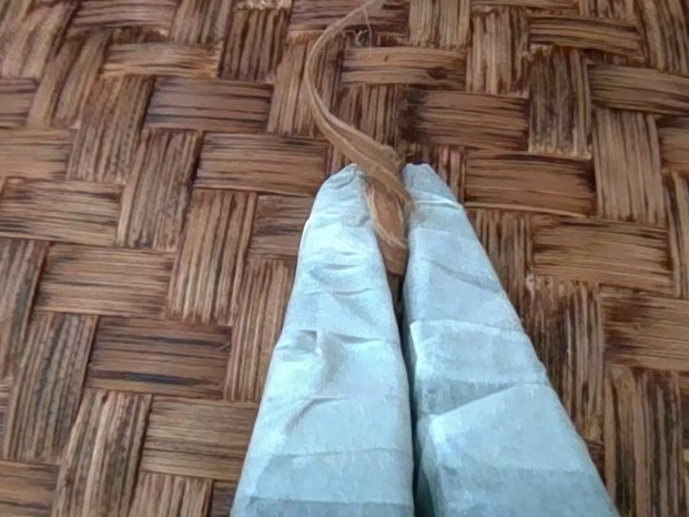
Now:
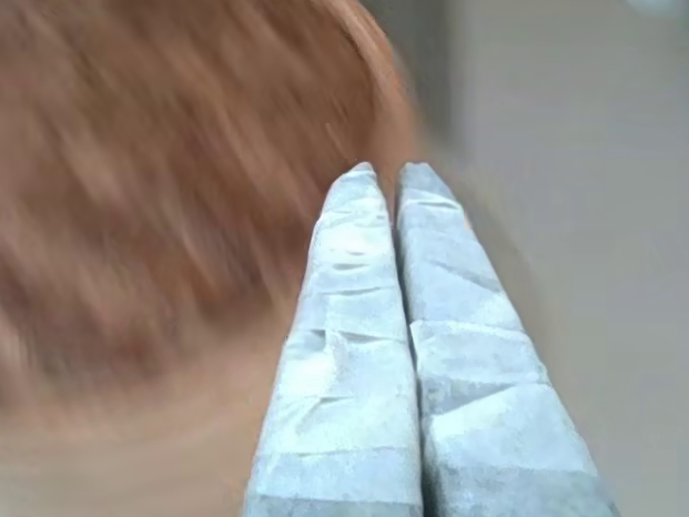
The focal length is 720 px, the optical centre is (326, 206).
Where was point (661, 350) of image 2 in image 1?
out of view
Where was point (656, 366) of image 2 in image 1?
out of view
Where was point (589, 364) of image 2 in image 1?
out of view
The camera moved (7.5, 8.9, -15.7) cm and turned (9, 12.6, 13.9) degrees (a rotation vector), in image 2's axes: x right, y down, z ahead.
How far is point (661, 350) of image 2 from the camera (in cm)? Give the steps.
Match in image 1: out of view, so can't triangulate
Estimated depth ≈ 40.7 cm
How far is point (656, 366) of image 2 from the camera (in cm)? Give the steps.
Match in image 1: out of view, so can't triangulate
Estimated depth ≈ 40.1 cm
